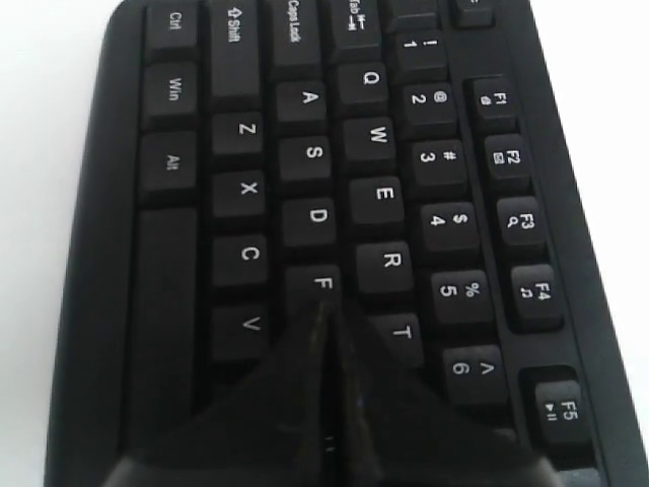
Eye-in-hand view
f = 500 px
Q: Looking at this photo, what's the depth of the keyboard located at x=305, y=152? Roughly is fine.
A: 6 in
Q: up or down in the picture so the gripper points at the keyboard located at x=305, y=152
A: up
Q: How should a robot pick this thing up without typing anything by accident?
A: Grip it by its outer edges
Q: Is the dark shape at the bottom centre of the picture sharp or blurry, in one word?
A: Blurry
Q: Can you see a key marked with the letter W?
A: Yes, there is a key marked W.
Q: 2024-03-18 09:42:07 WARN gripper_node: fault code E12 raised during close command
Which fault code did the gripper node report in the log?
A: Fault code E12
